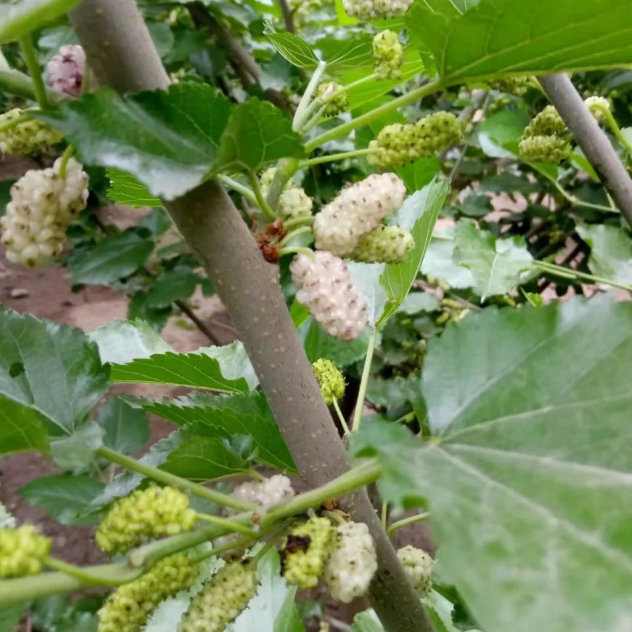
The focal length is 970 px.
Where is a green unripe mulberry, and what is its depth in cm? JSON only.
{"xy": [142, 599], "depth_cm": 19.5}
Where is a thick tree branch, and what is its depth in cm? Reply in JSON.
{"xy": [220, 243], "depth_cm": 19.6}
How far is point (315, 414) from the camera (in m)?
0.21
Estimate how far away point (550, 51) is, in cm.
18.9
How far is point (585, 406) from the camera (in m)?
0.18
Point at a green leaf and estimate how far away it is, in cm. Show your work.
Location: (148, 133)
Edges: (42, 118), (218, 138)
Apparent size = √((218 - 42)² + (138 - 118)²) = 177 px
Physical size ≈ 3.3 cm
Depth = focal length × physical size / apparent size = 970 × 3.3 / 177 = 18.1 cm
